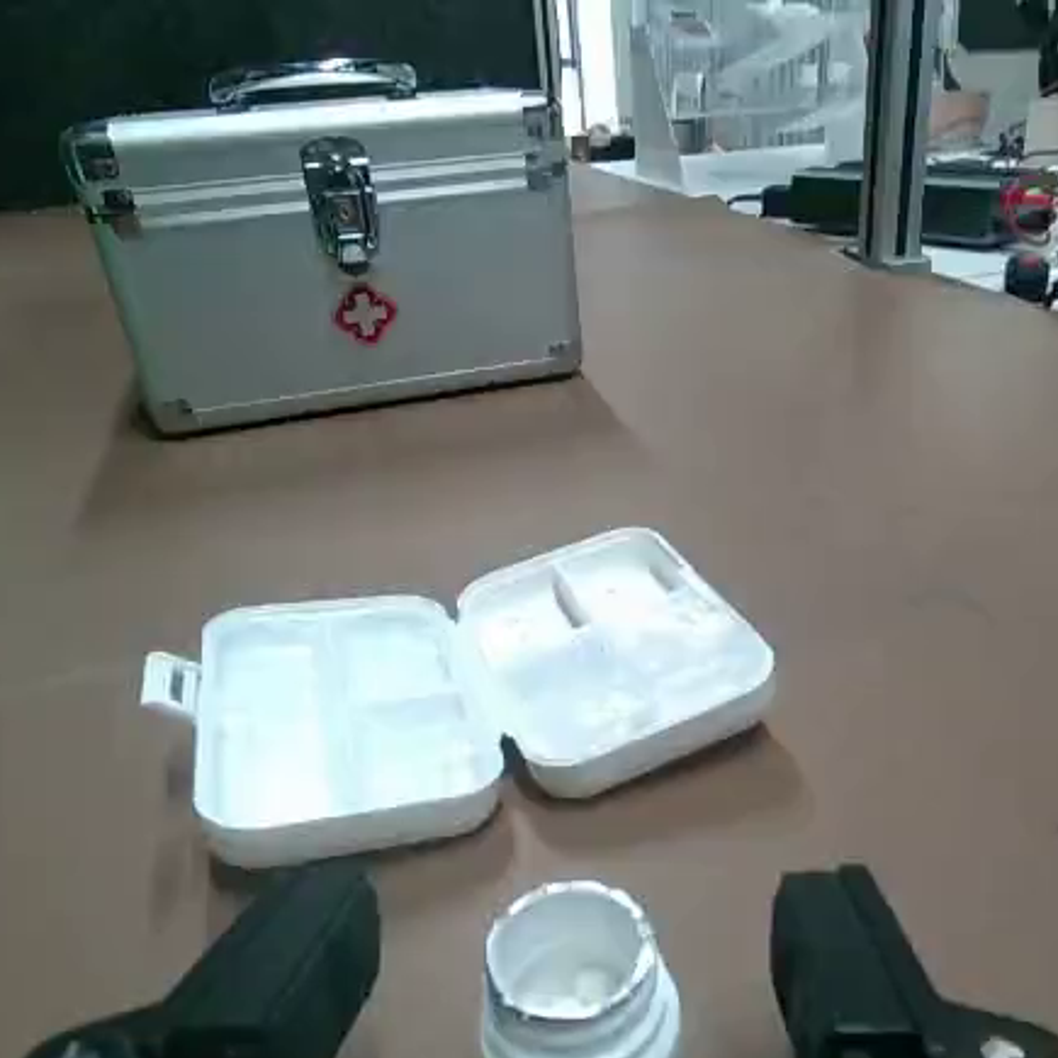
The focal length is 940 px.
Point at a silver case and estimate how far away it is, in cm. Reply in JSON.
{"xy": [336, 244], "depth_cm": 49.1}
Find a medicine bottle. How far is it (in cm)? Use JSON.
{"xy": [575, 1044], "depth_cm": 13.6}
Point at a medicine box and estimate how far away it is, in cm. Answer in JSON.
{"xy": [473, 694], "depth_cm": 27.4}
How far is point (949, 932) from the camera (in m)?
0.209
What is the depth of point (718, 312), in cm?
69.8
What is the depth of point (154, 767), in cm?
27.5
